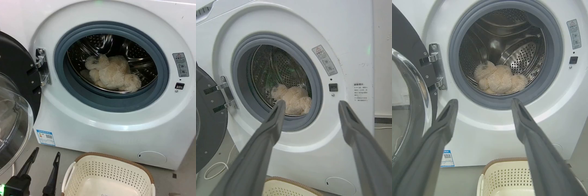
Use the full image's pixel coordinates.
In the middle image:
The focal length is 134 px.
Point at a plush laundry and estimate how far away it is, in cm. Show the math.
Position in the image: (294, 99)
Opposite edges: (289, 114), (292, 86)
Size in the image = √((292 − 289)² + (114 − 86)²) = 28 px
Actual size ≈ 12.0 cm
Depth = focal length × actual size ÷ size in the image = 134 × 12.0 ÷ 28 = 57.4 cm
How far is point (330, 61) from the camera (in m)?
0.329
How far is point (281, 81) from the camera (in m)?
0.570
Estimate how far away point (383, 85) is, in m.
0.794
